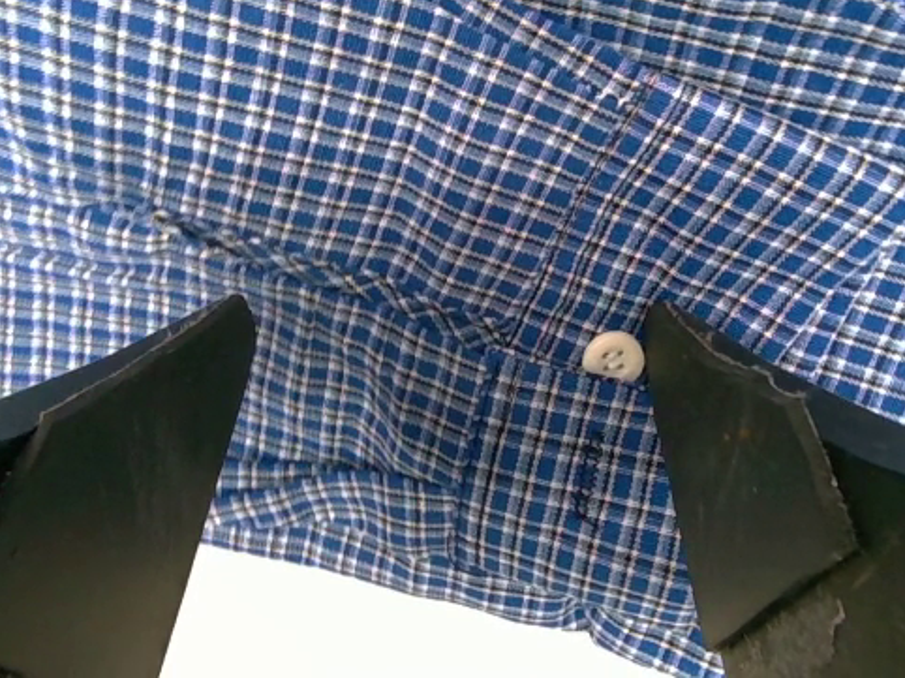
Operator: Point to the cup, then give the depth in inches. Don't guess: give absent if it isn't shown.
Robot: absent
